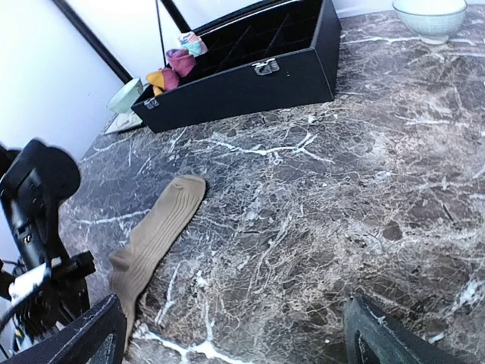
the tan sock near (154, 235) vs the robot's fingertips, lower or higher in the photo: higher
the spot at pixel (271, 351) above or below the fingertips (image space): below
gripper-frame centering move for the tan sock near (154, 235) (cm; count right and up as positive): (-10.2, -10.5)
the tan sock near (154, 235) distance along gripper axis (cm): 18.8
